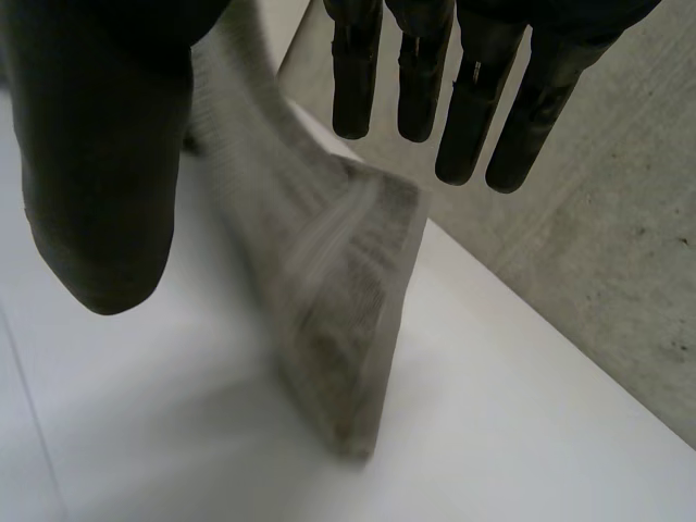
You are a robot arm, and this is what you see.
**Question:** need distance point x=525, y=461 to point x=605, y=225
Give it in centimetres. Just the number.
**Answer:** 33.0

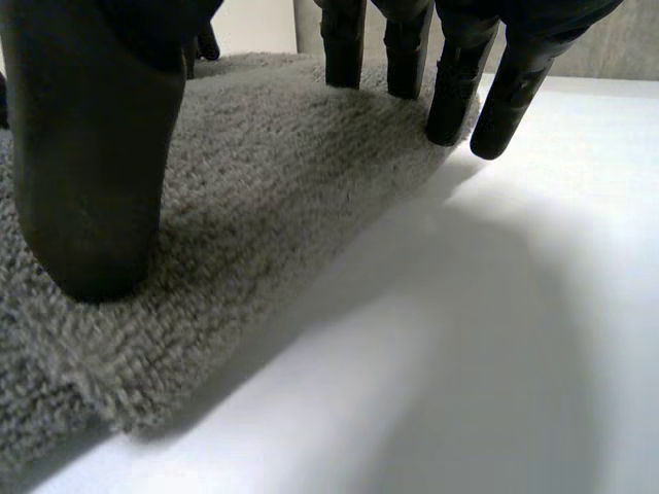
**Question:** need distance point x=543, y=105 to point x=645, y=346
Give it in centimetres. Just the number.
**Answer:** 35.7

